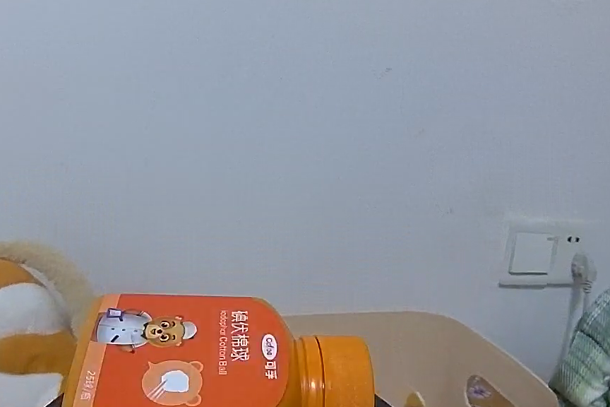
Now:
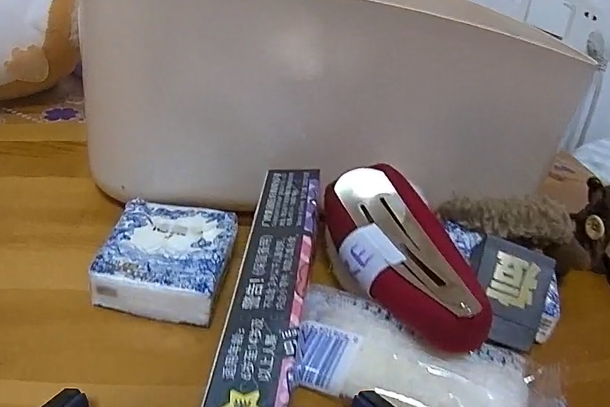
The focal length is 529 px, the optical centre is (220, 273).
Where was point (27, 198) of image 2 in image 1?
out of view
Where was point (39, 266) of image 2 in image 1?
out of view
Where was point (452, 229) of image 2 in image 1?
out of view
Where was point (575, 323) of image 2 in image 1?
out of view
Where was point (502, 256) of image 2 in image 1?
out of view
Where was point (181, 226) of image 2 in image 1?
out of view
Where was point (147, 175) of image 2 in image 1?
out of view
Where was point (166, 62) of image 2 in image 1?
out of view
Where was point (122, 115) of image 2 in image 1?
out of view
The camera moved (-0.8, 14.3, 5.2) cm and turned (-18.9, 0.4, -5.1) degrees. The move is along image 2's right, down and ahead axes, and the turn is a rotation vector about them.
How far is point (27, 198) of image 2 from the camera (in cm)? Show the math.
In image 1: out of view, so can't triangulate
Estimated depth ≈ 26.4 cm
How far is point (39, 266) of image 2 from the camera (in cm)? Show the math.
In image 1: out of view, so can't triangulate
Estimated depth ≈ 22.2 cm
